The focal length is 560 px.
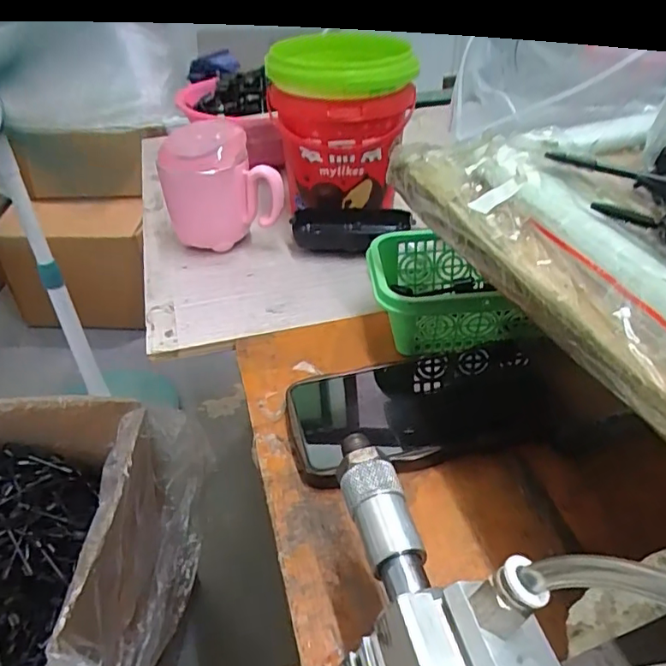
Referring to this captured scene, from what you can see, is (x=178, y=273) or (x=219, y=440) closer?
(x=178, y=273)

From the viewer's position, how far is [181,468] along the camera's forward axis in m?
0.767

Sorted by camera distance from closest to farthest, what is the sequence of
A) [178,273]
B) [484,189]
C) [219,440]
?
[484,189], [178,273], [219,440]

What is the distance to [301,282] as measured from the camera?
47.1 cm

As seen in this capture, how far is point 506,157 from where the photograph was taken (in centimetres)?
28.4

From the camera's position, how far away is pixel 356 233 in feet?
1.724

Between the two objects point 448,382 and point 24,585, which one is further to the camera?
point 24,585

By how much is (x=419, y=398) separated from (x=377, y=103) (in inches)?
9.89

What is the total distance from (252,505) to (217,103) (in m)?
0.752

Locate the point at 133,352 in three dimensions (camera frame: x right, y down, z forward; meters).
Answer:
(-0.515, 0.050, 1.439)

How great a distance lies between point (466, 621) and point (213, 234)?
1.605ft

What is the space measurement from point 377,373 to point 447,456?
87 mm

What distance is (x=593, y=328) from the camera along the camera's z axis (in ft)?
0.645

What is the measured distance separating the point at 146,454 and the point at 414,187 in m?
0.520

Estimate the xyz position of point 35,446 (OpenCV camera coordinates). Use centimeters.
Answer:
(-42.5, 16.2, 79.3)

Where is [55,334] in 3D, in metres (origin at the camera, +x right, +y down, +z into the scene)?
(-0.776, 0.004, 1.553)

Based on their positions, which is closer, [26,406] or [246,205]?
[246,205]

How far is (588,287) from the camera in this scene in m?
0.209

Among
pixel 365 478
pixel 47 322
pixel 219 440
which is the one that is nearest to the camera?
pixel 365 478

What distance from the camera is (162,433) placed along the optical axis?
74.0cm

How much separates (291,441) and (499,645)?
19.3cm

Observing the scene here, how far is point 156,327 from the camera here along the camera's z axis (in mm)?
429

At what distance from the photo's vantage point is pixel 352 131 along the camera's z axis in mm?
470
